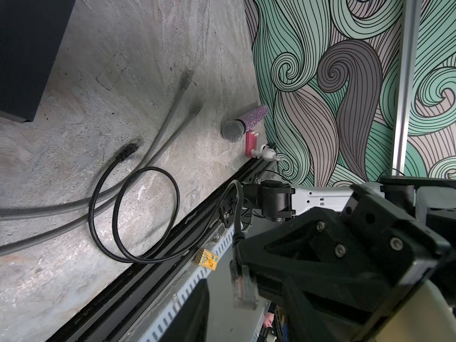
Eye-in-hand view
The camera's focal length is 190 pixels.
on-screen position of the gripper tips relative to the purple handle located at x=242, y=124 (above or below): Below
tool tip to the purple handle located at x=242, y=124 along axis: 41.9 cm
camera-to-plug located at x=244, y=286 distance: 10.1 cm
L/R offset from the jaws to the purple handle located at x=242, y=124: Left: 0.2 cm
